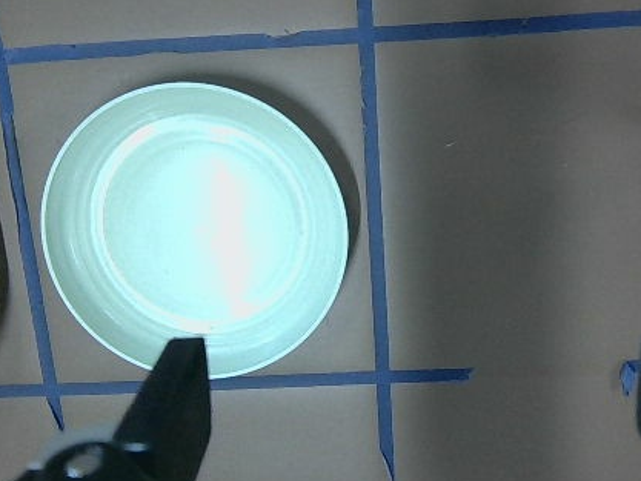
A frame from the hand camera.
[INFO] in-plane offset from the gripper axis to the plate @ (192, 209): left 0.135m and down 0.046m
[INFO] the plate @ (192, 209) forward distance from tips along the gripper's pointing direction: 0.309m
